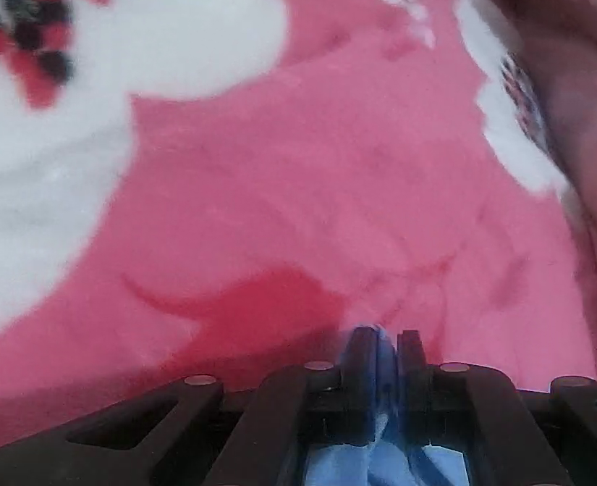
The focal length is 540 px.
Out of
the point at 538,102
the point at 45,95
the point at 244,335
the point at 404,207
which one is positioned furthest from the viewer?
the point at 538,102

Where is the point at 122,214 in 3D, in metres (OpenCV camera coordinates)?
(-0.044, -0.007, 0.130)

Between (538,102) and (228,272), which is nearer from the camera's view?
(228,272)

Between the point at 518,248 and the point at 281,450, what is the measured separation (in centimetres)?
23.9

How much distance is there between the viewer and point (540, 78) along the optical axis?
39.1cm

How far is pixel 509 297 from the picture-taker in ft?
0.833

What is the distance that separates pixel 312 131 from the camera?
186 mm

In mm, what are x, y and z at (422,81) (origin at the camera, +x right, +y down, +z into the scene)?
(60, -81, 257)

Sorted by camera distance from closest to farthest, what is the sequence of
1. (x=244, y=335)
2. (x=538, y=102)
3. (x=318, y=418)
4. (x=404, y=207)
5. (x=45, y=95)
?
(x=318, y=418)
(x=45, y=95)
(x=244, y=335)
(x=404, y=207)
(x=538, y=102)

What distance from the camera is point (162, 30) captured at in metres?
0.150

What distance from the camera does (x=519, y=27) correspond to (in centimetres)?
40.3

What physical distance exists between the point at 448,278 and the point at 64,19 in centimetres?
17.4

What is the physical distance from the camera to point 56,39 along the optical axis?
126mm

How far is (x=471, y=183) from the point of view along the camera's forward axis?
26.3 cm

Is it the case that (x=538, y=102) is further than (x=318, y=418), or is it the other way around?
(x=538, y=102)

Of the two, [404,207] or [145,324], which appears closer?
[145,324]

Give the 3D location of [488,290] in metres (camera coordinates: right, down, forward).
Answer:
(0.088, 0.023, 0.242)

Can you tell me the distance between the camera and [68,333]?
0.370 ft

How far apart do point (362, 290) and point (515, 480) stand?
4.68 inches

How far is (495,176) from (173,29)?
204mm

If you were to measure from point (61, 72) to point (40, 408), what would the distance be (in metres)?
0.081

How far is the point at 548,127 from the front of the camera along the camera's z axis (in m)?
0.387

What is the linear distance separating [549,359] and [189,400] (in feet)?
0.773
